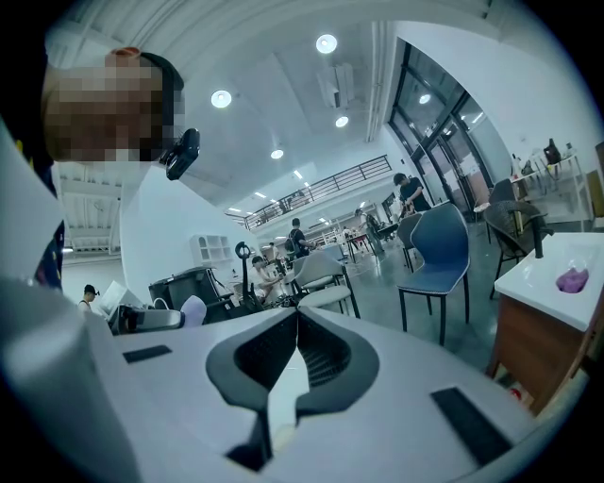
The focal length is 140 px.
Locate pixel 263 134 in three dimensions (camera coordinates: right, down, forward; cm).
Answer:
(-144.6, -405.0, 473.0)

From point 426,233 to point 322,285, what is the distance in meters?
1.186

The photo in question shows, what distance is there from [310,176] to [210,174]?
466.5cm

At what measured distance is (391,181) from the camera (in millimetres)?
5328

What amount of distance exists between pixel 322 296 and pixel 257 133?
5994mm

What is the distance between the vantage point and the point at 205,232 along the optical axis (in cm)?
321.3

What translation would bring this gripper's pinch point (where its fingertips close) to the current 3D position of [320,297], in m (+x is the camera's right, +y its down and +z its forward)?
(0.168, 0.439, 1.012)

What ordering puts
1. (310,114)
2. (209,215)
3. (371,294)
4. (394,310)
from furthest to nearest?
(310,114)
(209,215)
(371,294)
(394,310)

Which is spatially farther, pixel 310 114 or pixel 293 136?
pixel 293 136

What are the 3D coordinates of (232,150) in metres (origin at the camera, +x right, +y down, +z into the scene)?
(-2.775, -3.575, 4.924)

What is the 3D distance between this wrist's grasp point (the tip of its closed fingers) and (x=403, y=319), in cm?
110.6

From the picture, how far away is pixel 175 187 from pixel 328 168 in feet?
19.500

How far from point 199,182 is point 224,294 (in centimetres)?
621.1

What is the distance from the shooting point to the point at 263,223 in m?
6.432

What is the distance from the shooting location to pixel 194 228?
2.959 metres

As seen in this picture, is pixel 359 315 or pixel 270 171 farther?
pixel 270 171

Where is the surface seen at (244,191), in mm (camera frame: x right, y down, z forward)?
(-2966, -2455, 7051)

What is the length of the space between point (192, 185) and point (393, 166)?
906.4 centimetres

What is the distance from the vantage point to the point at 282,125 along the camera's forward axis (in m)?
4.593

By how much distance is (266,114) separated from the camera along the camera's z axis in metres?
4.002

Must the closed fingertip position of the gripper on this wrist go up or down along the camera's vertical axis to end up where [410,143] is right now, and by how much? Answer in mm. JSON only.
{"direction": "up", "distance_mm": 3339}

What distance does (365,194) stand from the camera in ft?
18.915

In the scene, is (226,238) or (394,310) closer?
(394,310)

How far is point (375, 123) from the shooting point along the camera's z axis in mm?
4316

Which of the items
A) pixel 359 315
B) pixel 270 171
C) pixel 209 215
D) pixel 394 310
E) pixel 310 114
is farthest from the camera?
pixel 270 171

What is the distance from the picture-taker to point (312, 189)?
625.6cm

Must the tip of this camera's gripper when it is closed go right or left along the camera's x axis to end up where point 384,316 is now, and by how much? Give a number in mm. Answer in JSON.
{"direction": "right", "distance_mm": 814}
